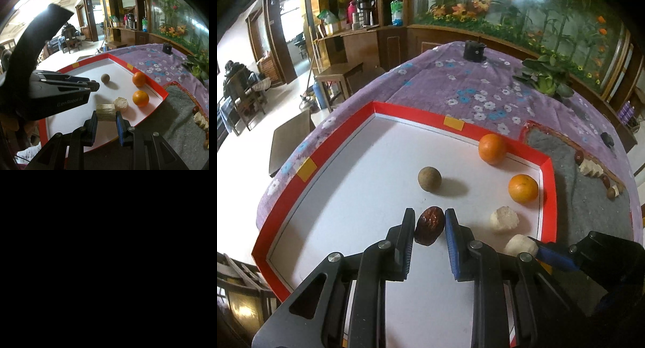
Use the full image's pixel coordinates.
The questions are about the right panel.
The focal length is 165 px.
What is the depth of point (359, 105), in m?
0.242
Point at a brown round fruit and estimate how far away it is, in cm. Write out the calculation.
Pixel: (430, 179)
Edge pixels: (423, 167), (435, 190)
Size in pixels = sqrt((435 - 423)^2 + (190 - 167)^2) = 26 px
True size: about 2.4 cm
Distance from the camera = focal length * true size / size in pixels = 165 * 2.4 / 26 = 15.2 cm
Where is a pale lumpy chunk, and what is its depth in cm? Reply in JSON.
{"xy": [504, 222], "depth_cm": 13.0}
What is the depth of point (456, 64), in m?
0.366
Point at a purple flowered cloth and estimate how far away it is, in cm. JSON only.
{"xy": [471, 80], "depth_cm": 32.0}
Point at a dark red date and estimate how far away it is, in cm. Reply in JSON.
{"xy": [430, 225], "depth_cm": 11.2}
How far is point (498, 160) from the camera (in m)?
0.173
